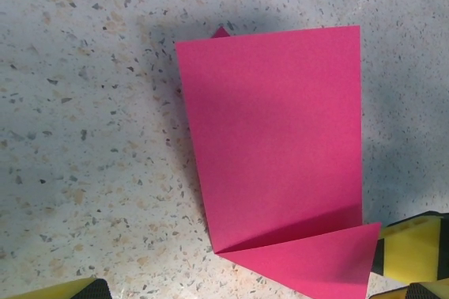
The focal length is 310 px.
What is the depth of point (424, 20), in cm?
31.7
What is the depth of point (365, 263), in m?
0.187
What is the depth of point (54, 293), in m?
0.078
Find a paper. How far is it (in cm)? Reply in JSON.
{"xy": [273, 99], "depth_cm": 14.3}
